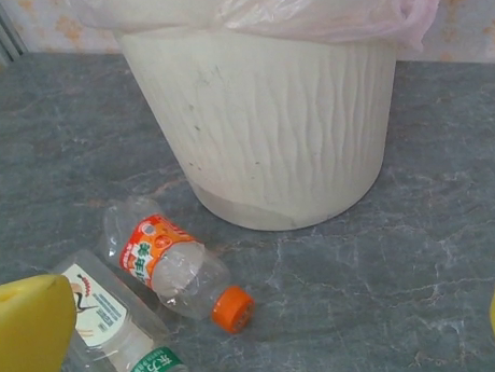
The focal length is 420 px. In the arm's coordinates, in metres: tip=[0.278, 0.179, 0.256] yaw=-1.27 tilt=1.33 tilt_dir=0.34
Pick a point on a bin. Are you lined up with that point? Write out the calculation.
Bin: at (277, 119)
Going straight down, the gripper lands: below the picture
Error right in the picture ≈ -0.016 m
Error up in the picture ≈ 0.177 m
Picture right, in the arm's axes = (cos(yaw), sin(yaw)) = (cos(-1.27), sin(-1.27)) = (0.296, -0.955)
Picture up, in the arm's axes = (-sin(yaw), cos(yaw)) = (0.955, 0.296)
Move = error right × picture right + error up × picture up = -0.016 × (0.296, -0.955) + 0.177 × (0.955, 0.296) = (0.164, 0.068) m
Target = tip + move = (0.278, 0.179) + (0.164, 0.068) = (0.442, 0.247) m
Length of the move = √(0.164² + 0.068²) = 0.178 m
Lined up (within 0.02 m)? 0.178 ≥ 0.02, so no
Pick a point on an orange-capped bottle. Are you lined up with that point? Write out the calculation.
Orange-capped bottle: at (174, 270)
Going straight down, the gripper lands: below the picture
Error right in the picture ≈ -0.113 m
Error up in the picture ≈ 0.132 m
Picture right, in the arm's axes = (cos(yaw), sin(yaw)) = (cos(-1.27), sin(-1.27)) = (0.296, -0.955)
Picture up, in the arm's axes = (-sin(yaw), cos(yaw)) = (0.955, 0.296)
Move = error right × picture right + error up × picture up = -0.113 × (0.296, -0.955) + 0.132 × (0.955, 0.296) = (0.093, 0.147) m
Target = tip + move = (0.278, 0.179) + (0.093, 0.147) = (0.371, 0.326) m
Length of the move = √(0.093² + 0.147²) = 0.174 m
Lined up (within 0.02 m)? 0.174 ≥ 0.02, so no
